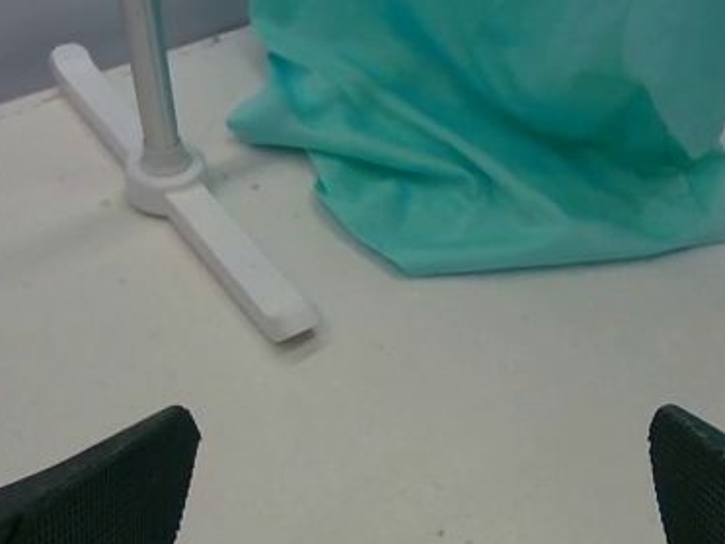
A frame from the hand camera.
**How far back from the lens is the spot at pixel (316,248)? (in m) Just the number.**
0.561

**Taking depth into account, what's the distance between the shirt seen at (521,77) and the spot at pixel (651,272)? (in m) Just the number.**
0.180

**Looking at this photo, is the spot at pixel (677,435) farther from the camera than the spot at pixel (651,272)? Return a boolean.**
False

